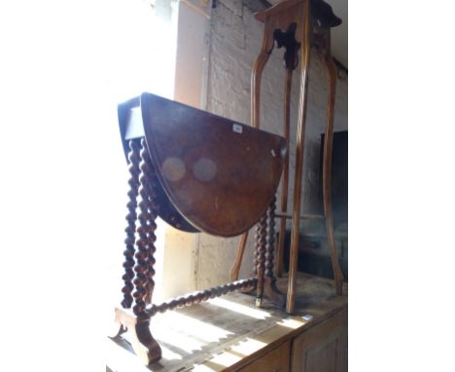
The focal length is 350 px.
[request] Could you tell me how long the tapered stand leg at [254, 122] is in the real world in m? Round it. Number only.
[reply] 1.0
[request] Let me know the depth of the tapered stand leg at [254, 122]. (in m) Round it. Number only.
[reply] 1.3
